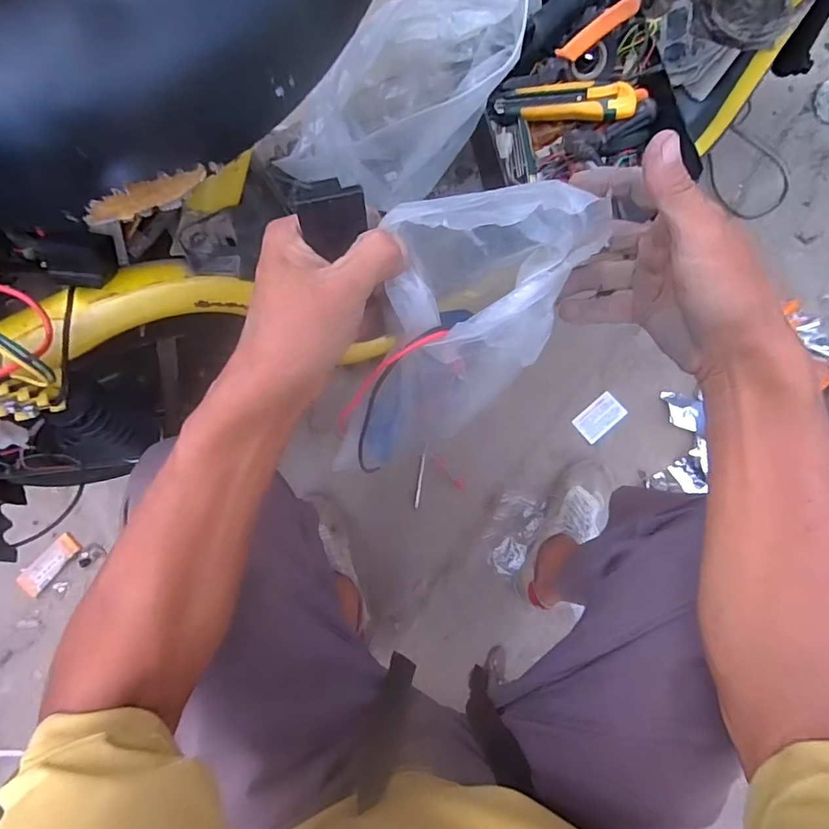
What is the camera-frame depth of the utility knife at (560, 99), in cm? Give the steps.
Opposite edges: (494, 100), (646, 98)
Real size across the line of sight ≈ 17.4 cm
Size in the image = √((646 − 494)² + (100 − 98)²) = 152 px
Focal length ≈ 500 px
Distance from the camera = focal length × real size / size in the image = 500 × 17.4 / 152 = 57.2 cm
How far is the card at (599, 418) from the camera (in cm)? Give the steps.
Opposite edges: (580, 435), (619, 401)
Real size across the line of sight ≈ 9.4 cm
Size in the image = √((619 − 580)² + (435 − 401)²) = 52 px
Distance from the camera = focal length × real size / size in the image = 500 × 9.4 / 52 = 90.4 cm
